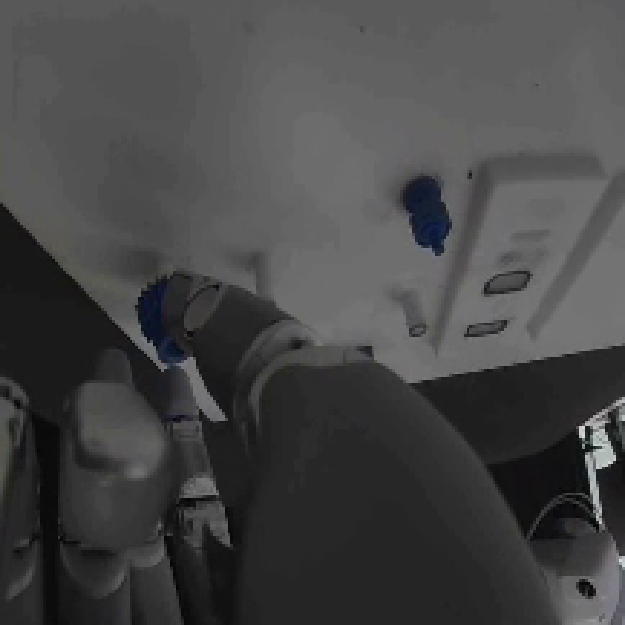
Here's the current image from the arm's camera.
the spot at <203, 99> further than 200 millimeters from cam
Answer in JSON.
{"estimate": false}
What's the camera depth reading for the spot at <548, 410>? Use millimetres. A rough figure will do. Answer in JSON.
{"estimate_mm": 398}
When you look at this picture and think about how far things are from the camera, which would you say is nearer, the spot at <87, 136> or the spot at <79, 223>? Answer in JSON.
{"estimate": "spot at <87, 136>"}
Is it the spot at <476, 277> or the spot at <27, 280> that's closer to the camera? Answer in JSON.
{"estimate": "spot at <27, 280>"}
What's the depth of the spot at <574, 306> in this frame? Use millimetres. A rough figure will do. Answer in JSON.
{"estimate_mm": 207}
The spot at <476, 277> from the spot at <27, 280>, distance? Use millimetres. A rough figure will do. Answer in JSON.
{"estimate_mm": 194}
